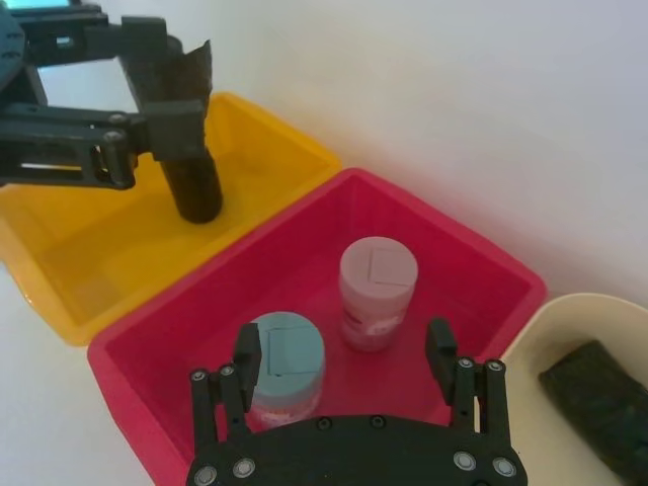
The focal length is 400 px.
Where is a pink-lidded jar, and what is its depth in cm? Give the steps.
Pixel: (379, 267)
Edges: (341, 294), (412, 294)
Span in the image = 412 - 341 = 71 px
True span ≈ 4.5 cm
Distance from the camera = focal length · true span / span in the image = 400 · 4.5 / 71 = 25.4 cm
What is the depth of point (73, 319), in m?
0.24
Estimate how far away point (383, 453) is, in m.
0.10
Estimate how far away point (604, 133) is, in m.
0.24
